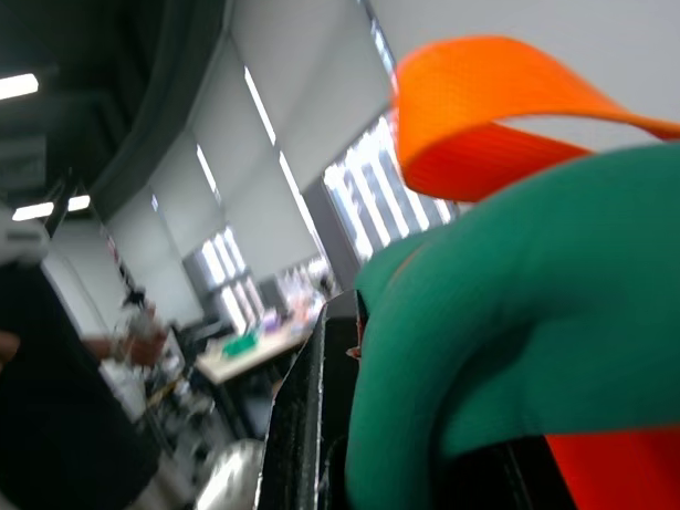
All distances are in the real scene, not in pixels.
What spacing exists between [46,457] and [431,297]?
1.142m

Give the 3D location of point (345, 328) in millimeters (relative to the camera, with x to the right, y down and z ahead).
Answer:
(1, 12, 73)

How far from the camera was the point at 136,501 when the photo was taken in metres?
0.992

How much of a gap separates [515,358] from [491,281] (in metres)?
0.013

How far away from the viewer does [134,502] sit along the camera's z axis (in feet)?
3.246

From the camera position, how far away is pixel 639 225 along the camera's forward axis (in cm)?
5.0

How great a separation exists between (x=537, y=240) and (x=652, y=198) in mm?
14

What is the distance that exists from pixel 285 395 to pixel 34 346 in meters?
1.104

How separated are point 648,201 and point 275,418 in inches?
2.20

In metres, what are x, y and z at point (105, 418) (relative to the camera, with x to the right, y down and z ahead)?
(-0.544, 0.380, 1.000)

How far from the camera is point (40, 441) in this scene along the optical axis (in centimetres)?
90.6

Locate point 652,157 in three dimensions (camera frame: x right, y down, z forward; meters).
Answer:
(0.038, -0.012, 0.052)

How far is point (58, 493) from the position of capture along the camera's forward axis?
0.912 m

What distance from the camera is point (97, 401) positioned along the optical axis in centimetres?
100.3

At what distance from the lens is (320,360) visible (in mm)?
67

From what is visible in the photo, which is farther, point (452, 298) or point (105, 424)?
point (105, 424)

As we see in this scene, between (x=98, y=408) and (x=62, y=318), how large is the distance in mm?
227

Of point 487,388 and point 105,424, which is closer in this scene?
point 487,388

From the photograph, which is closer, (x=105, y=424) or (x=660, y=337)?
(x=660, y=337)

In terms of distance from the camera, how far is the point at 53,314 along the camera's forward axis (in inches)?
38.57

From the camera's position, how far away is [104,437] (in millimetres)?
981
